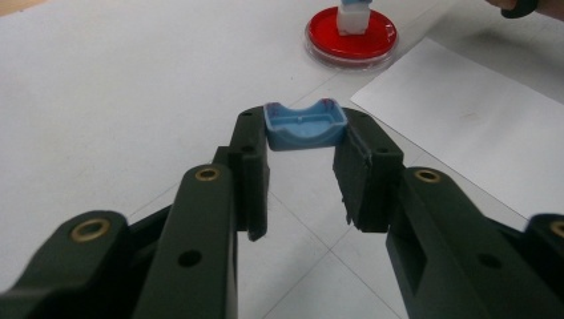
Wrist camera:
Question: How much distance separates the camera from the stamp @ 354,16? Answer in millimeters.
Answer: It's 233 mm away.

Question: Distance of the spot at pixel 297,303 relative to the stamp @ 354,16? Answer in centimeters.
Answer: My estimate is 21.5 cm.

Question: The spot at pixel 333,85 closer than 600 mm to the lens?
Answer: Yep.

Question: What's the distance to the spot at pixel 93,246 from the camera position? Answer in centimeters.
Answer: Roughly 5.4 cm.

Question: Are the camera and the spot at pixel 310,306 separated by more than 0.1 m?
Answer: Yep.

